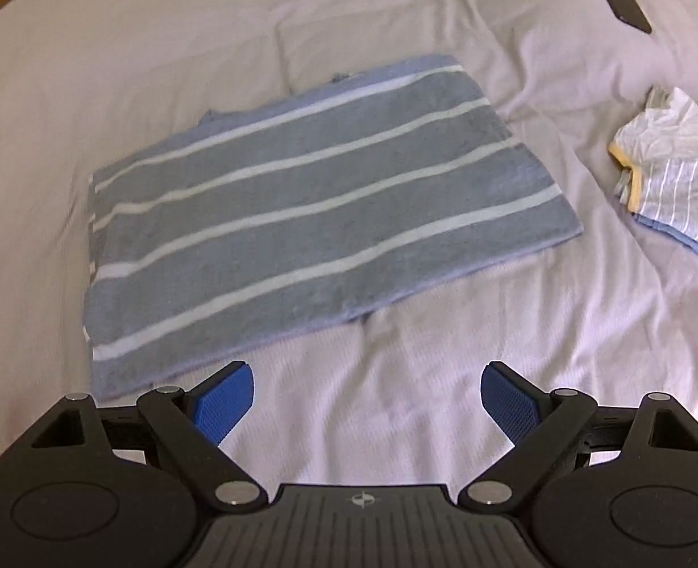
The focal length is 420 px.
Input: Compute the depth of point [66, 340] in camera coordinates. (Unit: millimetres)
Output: It's about 358 millimetres away.
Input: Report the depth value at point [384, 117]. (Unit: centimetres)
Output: About 44.8 centimetres.
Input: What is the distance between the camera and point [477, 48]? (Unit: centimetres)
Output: 48.4 centimetres from the camera.
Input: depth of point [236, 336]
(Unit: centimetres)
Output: Around 34.2 centimetres.
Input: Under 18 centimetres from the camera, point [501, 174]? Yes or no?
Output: no
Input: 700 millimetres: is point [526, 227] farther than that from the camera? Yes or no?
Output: no
